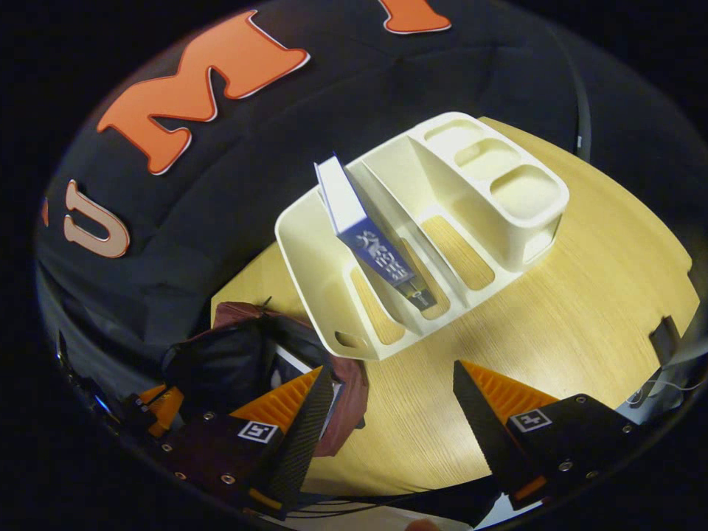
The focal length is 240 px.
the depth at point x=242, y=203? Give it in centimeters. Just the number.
47.9

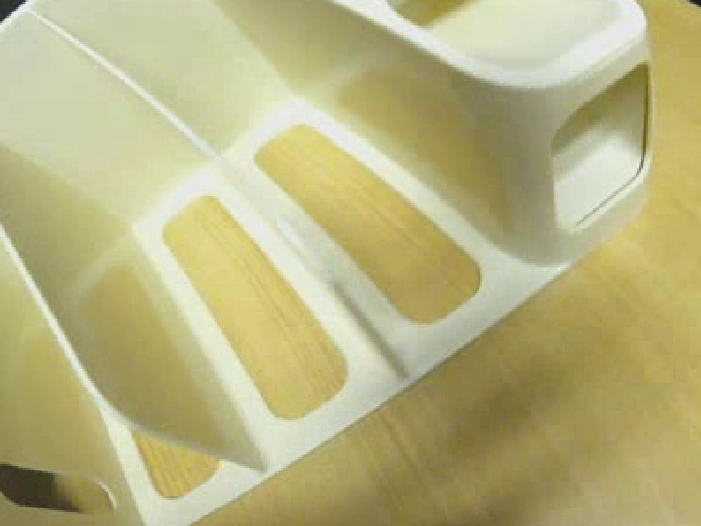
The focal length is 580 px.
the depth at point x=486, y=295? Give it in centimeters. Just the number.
27.1

